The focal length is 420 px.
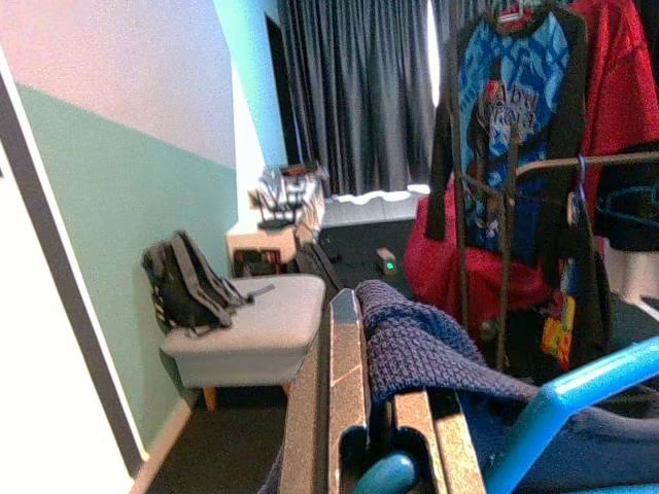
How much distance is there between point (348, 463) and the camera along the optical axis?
0.199 ft

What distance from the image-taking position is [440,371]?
0.223ft

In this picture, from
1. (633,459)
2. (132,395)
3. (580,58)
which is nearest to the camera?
(633,459)

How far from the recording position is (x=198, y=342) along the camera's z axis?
128.4 centimetres

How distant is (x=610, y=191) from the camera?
90.9 centimetres

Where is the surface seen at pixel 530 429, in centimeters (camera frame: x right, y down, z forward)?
(3.2, 2.9, 6.7)

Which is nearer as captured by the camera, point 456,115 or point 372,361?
point 372,361

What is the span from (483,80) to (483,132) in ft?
0.407

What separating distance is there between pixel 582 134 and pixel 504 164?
0.195 meters

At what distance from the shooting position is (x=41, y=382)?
88.6 centimetres

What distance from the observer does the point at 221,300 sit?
4.576ft

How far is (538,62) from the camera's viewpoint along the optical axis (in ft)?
2.935

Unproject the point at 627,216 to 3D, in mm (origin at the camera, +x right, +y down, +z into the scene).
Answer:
(634, -68, 893)

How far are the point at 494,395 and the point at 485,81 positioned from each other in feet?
3.612

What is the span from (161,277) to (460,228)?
90.8 centimetres

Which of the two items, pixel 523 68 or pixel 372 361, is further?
pixel 523 68

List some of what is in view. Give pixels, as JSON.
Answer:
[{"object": "light bench", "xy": [257, 328]}]

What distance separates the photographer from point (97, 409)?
1023 mm
